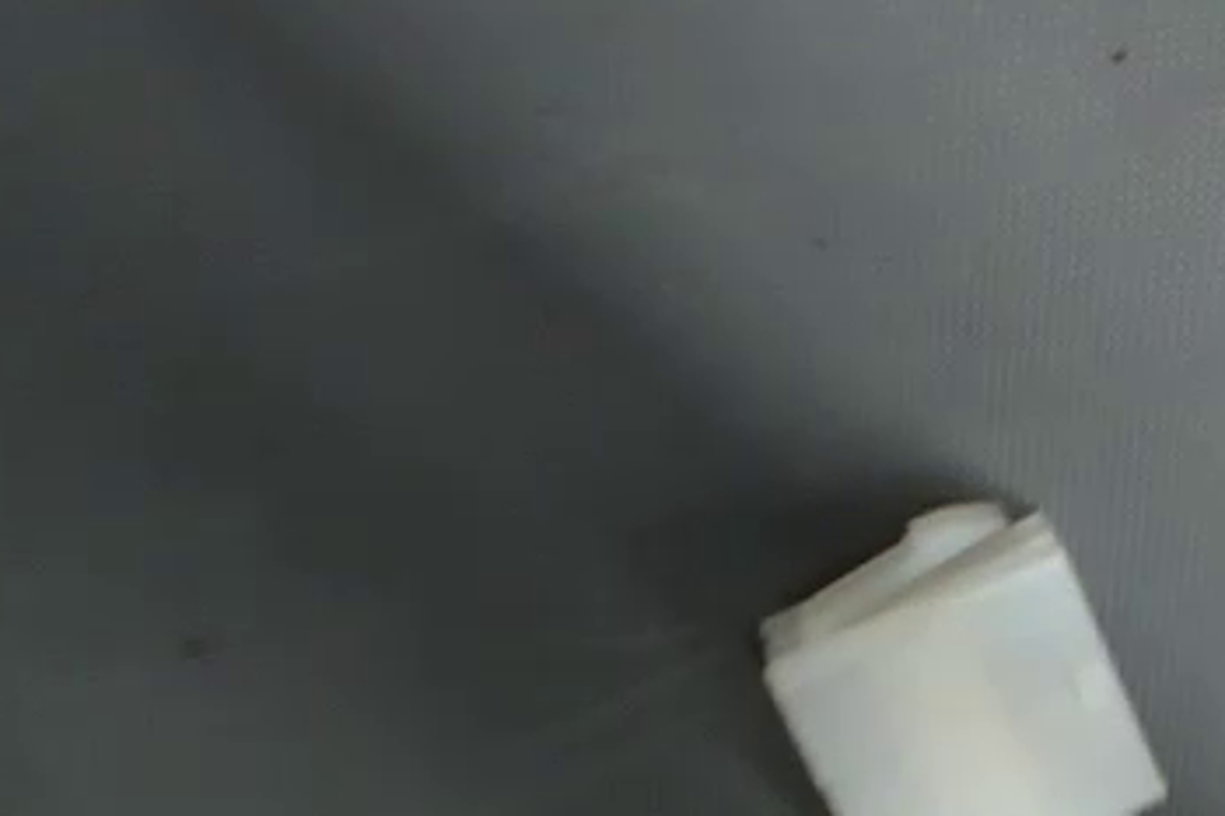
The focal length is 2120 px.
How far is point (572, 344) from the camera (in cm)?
14.6
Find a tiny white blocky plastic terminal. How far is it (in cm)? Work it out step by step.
Pixel: (950, 695)
Endpoints: (816, 781), (1105, 647)
Span in the image = √((1105 − 816)² + (781 − 647)²) = 319 px
True span ≈ 2.3 cm
Depth = focal length × true span / span in the image = 2120 × 2.3 / 319 = 15.3 cm
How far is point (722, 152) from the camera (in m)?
0.143
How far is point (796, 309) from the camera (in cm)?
14.7
